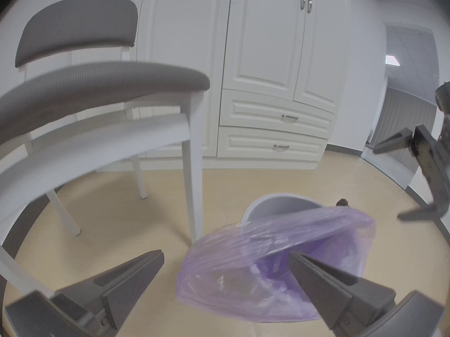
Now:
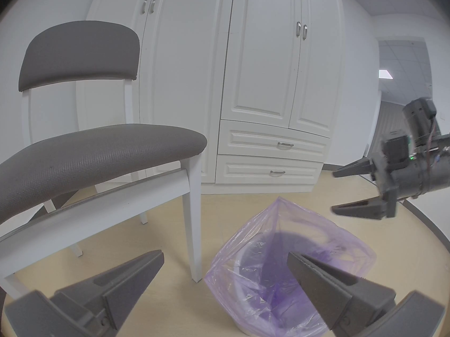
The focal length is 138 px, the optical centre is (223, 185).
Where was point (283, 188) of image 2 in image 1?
[287, 164]
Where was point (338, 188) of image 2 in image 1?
[342, 168]
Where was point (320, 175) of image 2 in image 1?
[324, 153]
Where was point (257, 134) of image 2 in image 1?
[261, 105]
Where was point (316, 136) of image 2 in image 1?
[321, 111]
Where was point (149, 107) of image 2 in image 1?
hidden
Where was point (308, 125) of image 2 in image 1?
[314, 99]
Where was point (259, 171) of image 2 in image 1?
[262, 145]
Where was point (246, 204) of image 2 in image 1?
[249, 179]
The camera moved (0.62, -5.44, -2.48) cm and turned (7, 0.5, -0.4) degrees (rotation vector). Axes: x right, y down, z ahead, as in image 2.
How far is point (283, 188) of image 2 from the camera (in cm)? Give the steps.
In image 1: (287, 164)
Lens distortion: small
Without the rotation = (287, 164) rotated by (-7, -0.5, 0.4) degrees = (285, 182)
Parallax in y = 182 - 188 = -6 px, too small to triangulate
Depth ≈ 94.3 cm
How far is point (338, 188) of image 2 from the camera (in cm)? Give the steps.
In image 1: (342, 168)
Lens distortion: too large to triangulate
Depth ≈ 115.2 cm
